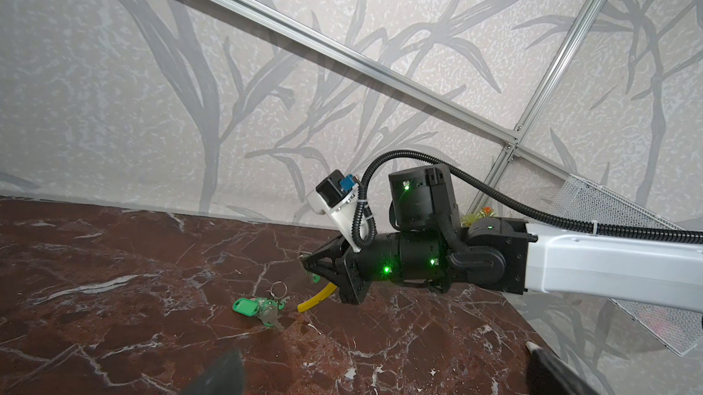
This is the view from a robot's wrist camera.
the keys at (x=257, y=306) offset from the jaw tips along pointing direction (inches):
11.5
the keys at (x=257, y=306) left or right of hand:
left
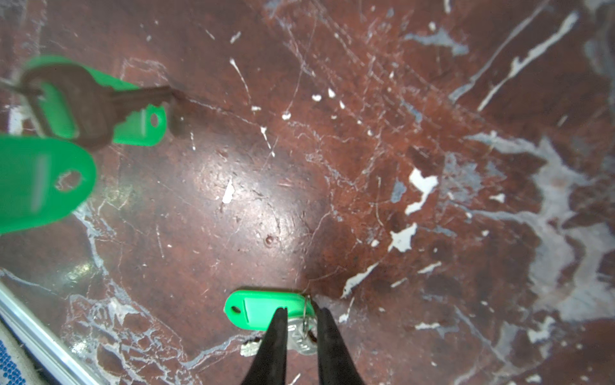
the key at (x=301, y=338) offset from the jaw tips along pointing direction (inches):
0.3
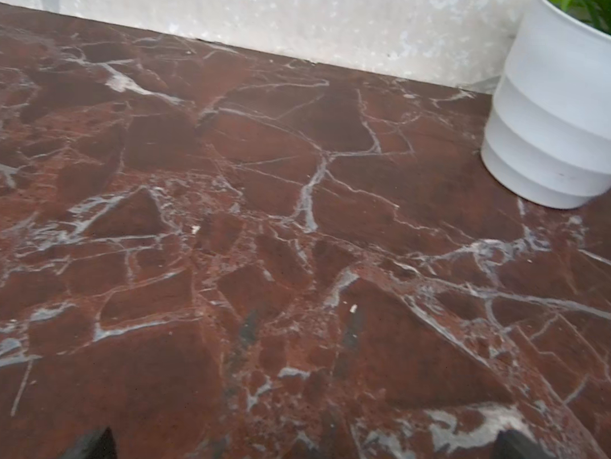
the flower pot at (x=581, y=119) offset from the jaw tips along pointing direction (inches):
7.2
